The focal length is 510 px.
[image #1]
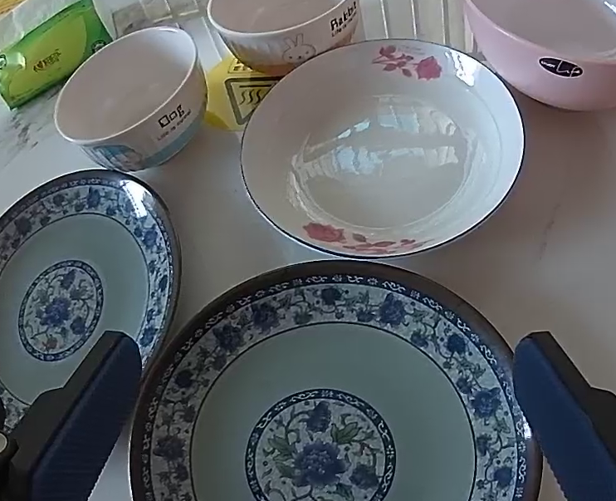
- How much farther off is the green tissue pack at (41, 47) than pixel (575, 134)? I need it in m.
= 0.117
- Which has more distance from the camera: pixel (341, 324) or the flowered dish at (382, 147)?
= flowered dish at (382, 147)
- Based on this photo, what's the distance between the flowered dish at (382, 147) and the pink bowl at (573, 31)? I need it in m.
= 0.168
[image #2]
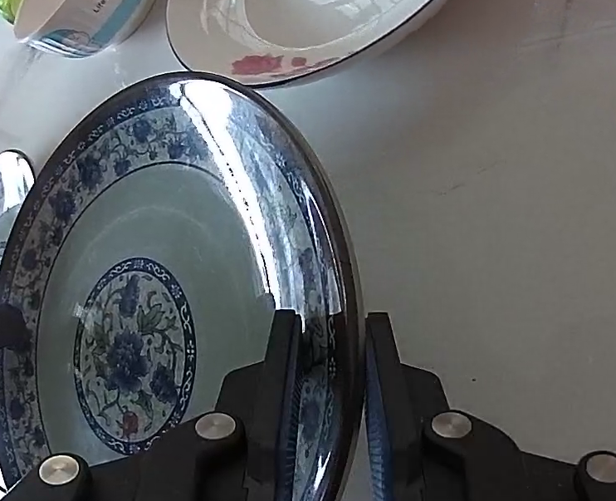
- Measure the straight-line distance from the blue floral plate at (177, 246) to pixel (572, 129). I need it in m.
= 0.136
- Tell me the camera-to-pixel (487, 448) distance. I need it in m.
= 0.075
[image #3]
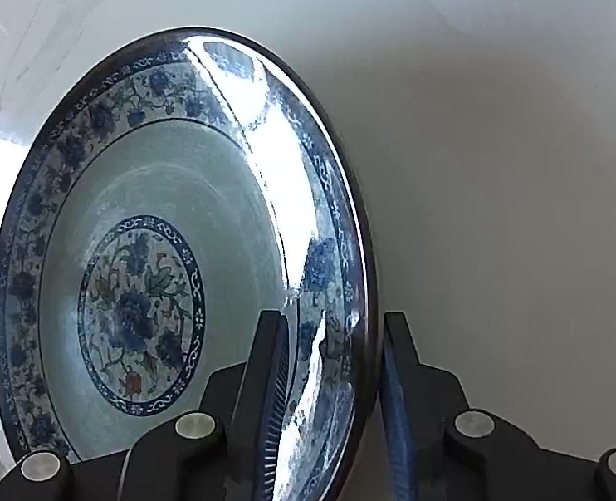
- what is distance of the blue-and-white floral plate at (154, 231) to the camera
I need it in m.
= 0.178
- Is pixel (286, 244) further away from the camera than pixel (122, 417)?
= no
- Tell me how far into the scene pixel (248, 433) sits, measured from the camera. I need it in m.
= 0.085
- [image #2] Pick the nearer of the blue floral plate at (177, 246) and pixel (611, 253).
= pixel (611, 253)
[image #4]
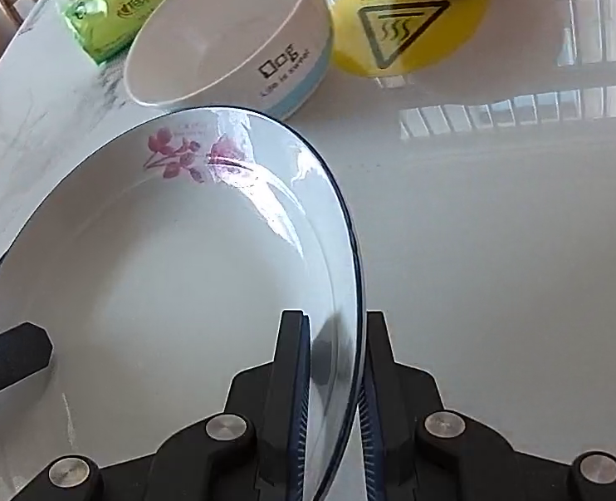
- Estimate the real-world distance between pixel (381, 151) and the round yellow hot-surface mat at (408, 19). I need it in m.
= 0.087
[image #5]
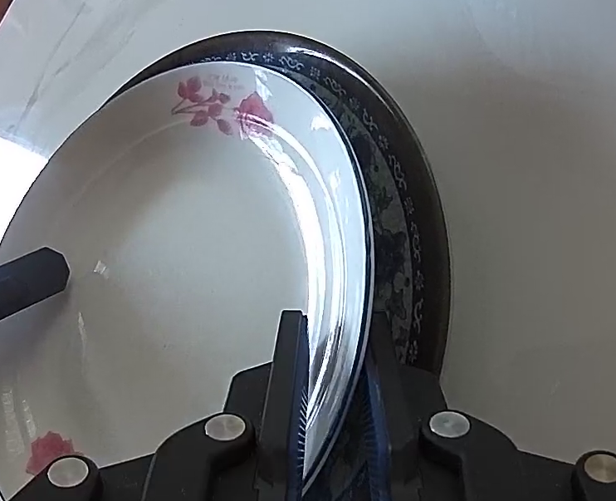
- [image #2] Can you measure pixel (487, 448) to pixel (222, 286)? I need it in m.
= 0.103
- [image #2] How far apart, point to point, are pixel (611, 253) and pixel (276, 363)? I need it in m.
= 0.100
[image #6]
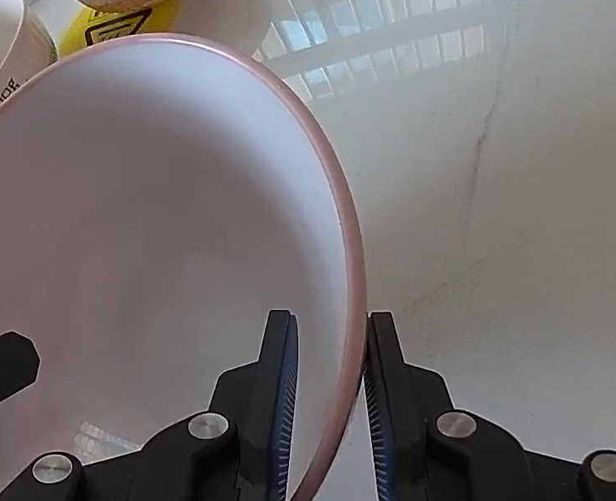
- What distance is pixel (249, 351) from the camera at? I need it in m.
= 0.166
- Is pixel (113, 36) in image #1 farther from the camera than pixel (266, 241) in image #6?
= yes
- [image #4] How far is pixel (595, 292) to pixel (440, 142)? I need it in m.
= 0.094
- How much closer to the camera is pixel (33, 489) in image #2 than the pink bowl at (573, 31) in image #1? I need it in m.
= 0.241
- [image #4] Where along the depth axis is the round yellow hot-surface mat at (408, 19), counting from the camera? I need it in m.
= 0.256
